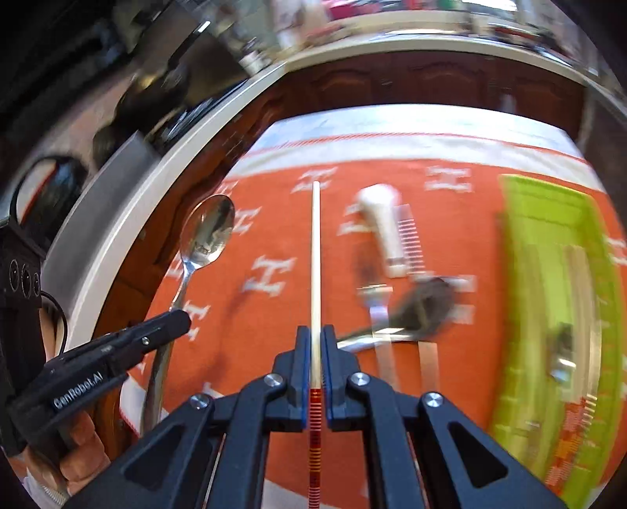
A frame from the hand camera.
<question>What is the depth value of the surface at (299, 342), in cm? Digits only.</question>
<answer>10</answer>
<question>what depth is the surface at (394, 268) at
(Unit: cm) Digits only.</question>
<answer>21</answer>
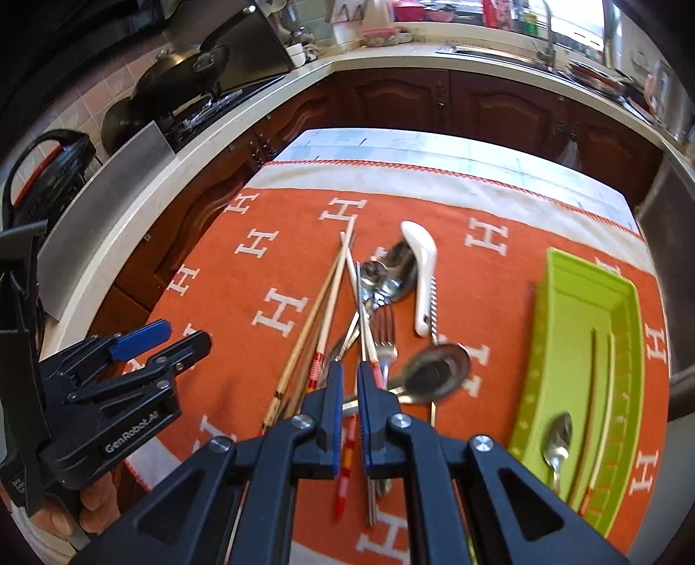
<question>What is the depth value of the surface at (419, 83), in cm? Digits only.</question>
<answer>55</answer>
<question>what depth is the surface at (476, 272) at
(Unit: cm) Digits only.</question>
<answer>24</answer>
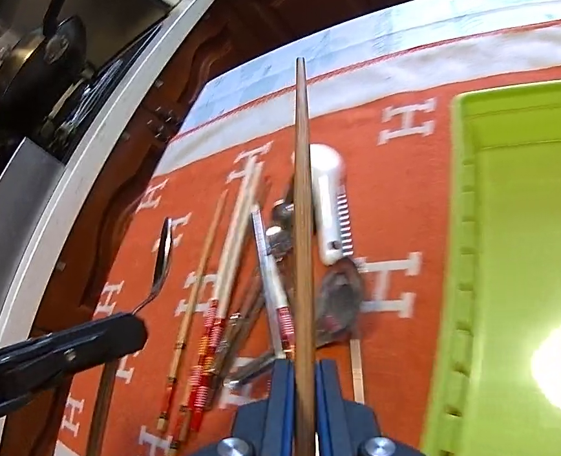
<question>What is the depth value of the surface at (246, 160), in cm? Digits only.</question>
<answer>42</answer>
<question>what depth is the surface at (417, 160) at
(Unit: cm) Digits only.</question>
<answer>28</answer>
